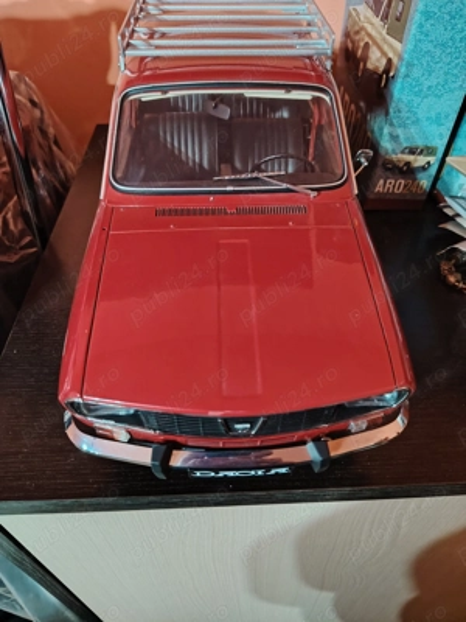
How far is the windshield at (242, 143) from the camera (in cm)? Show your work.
Opposite edges: (116, 139), (340, 139)
Real size ≈ 16.1 cm
Apparent size = 340 − 116 = 224 px
Focal length ≈ 430 px
Depth = focal length × real size ÷ apparent size = 430 × 16.1 ÷ 224 = 30.9 cm
